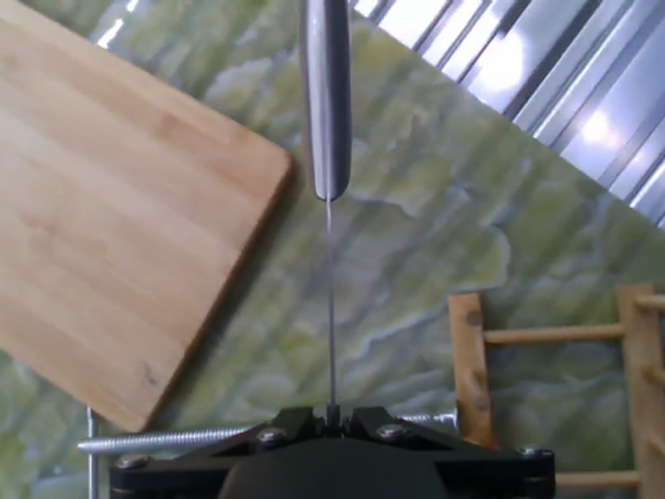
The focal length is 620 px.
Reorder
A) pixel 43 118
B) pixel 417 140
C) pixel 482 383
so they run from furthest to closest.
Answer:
pixel 43 118
pixel 417 140
pixel 482 383

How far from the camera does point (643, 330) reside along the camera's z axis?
0.403m

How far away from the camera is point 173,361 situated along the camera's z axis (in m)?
0.462

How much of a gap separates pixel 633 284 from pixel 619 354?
0.165ft

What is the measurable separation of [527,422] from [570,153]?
0.617 ft

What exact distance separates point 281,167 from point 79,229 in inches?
6.33

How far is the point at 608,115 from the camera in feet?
1.405

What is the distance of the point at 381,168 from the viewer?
45.2 centimetres

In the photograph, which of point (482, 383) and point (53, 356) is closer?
point (482, 383)

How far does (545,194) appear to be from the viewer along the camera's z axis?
0.433 meters

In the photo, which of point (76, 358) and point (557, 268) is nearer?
point (557, 268)

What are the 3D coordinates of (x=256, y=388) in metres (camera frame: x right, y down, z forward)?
(-0.056, 0.103, 0.465)

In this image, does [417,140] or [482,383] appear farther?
[417,140]

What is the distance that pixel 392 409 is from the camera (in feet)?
1.468

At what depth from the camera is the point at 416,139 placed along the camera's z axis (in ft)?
1.472

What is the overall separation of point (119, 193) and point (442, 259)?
0.243 meters

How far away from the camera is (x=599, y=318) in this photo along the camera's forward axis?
16.75 inches

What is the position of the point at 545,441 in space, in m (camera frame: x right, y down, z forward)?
(0.146, 0.132, 0.430)

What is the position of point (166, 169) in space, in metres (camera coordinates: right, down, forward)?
(-0.122, -0.059, 0.464)

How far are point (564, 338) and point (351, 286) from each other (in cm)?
15.1

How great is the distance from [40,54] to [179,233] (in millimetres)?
176

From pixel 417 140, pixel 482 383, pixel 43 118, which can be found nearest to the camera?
pixel 482 383

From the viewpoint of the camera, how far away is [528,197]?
435 millimetres
